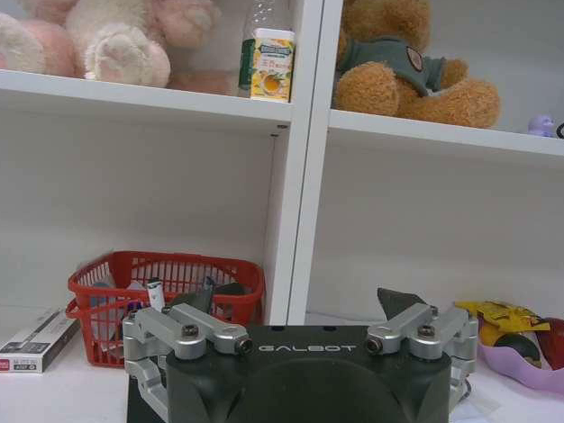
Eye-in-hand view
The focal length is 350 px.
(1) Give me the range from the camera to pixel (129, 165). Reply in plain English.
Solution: Estimated at 57.4 cm.
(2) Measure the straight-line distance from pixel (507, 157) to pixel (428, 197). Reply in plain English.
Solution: approx 16.5 cm
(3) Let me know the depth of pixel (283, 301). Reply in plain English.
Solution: 38.2 cm, roughly.
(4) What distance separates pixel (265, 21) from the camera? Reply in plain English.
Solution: Pixel (265, 21) sits about 42.9 cm away.
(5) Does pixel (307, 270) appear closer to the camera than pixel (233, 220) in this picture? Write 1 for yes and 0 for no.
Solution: 1
